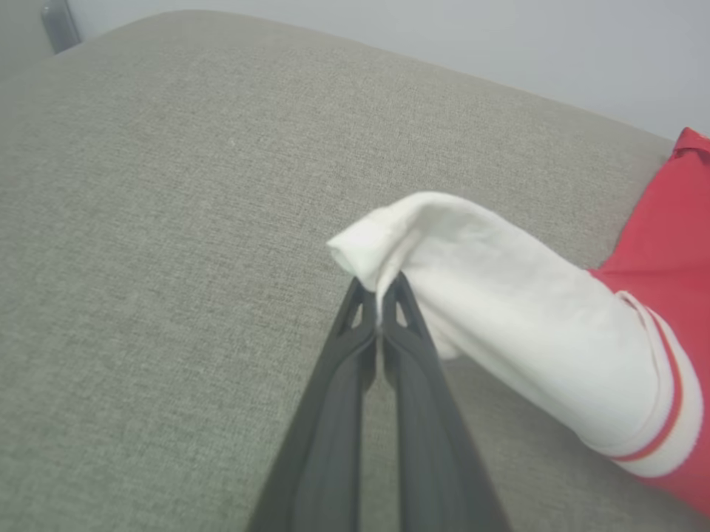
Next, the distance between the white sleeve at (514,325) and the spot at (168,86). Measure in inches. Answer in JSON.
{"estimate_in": 11.2}
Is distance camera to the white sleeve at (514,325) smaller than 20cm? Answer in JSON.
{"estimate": true}
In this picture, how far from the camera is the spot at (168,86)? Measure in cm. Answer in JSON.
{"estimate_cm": 26.7}
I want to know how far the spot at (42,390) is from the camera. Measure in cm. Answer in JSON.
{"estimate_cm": 14.0}
